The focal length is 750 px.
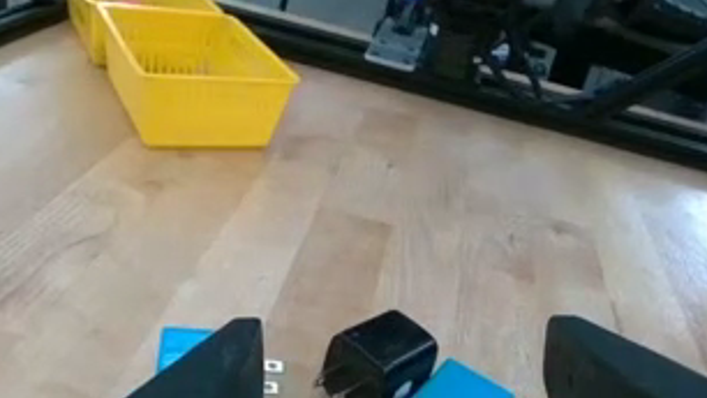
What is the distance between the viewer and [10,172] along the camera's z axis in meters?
0.434

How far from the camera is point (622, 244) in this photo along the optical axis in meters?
0.531

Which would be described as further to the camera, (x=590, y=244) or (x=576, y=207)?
(x=576, y=207)

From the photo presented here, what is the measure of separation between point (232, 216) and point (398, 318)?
15.0 centimetres

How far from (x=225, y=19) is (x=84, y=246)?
28.7 cm

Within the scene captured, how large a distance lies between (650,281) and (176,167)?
0.318 meters

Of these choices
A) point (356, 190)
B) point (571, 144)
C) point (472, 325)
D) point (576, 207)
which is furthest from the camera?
point (571, 144)

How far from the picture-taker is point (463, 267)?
1.491 ft

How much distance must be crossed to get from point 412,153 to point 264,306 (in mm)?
255

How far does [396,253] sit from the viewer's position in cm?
45.1

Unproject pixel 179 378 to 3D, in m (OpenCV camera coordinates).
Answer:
(-0.020, 0.020, 0.084)

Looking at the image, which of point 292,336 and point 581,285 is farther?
point 581,285

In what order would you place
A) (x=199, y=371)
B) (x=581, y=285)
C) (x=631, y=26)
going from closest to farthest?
(x=199, y=371) < (x=581, y=285) < (x=631, y=26)

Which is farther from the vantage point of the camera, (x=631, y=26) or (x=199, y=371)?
(x=631, y=26)

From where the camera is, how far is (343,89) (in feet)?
2.298

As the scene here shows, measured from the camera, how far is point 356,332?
12.70 inches

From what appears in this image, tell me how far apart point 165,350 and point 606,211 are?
394 millimetres

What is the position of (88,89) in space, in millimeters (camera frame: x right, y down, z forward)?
(-203, -84, 568)

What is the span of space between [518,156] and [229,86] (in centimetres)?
27.0

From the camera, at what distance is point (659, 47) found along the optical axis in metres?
0.922

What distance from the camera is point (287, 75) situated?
0.522 meters

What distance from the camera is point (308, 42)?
75.4 centimetres

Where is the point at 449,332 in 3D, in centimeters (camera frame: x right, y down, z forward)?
(5.0, 6.9, 39.2)
